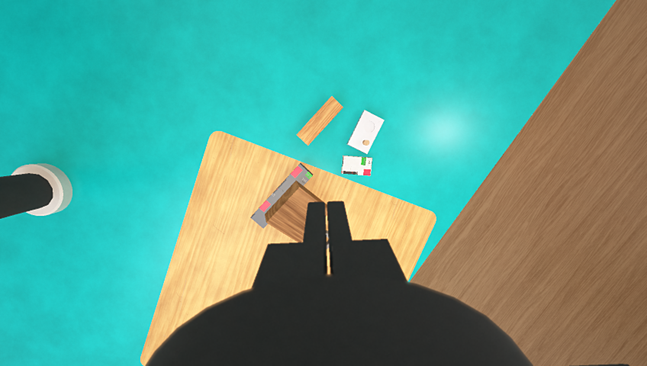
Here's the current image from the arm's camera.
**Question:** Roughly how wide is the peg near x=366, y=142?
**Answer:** 1 centimeter.

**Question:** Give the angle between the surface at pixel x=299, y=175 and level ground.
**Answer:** 0°.

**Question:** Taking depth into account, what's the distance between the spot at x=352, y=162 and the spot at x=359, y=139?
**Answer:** 4 centimeters.

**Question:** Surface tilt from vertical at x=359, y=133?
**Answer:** 89°.

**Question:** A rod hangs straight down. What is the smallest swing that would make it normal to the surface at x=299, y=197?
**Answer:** 22°.

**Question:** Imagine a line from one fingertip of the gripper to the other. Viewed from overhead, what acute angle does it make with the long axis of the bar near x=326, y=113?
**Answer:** 44°.

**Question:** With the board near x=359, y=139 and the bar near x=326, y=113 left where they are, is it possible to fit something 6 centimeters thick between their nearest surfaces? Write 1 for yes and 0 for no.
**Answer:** 0

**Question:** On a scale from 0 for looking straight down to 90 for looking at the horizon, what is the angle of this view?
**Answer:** 10°.

